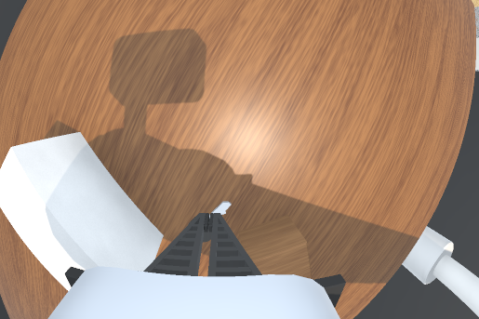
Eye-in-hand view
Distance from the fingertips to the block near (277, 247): 0.051 m.
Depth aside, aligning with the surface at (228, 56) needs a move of 0.013 m right and 0.110 m up.
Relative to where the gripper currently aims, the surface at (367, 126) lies 0.137 m right and 0.061 m up.
